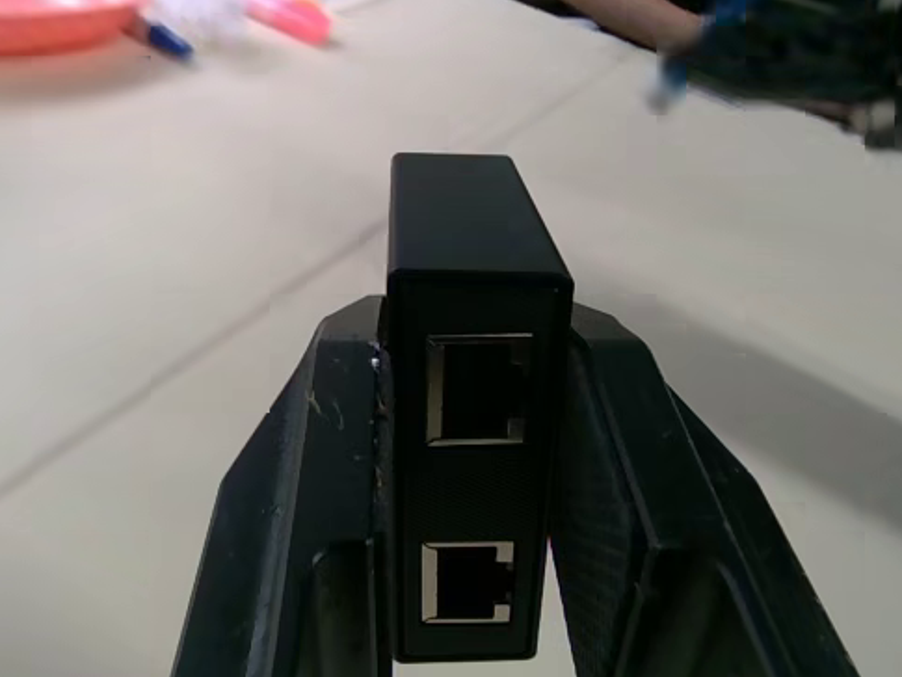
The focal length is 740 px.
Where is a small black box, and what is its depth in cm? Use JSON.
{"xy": [482, 287], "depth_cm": 7.6}
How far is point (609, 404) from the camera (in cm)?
6.8
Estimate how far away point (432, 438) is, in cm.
8.1
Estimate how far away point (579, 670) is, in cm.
7.2
